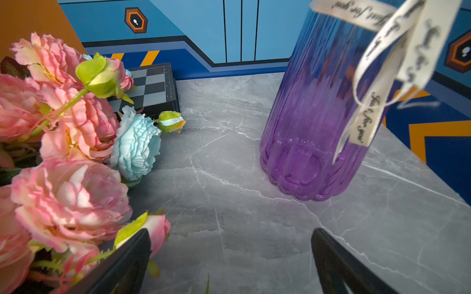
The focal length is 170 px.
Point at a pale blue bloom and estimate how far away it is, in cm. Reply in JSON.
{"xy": [136, 145], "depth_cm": 15.9}
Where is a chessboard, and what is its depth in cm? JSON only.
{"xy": [150, 86], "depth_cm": 30.6}
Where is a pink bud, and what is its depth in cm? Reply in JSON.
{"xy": [158, 229], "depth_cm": 10.7}
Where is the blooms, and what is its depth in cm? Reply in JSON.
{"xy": [69, 194], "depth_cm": 10.5}
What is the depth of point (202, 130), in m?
0.28
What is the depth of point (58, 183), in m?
0.11
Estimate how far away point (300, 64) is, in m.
0.13
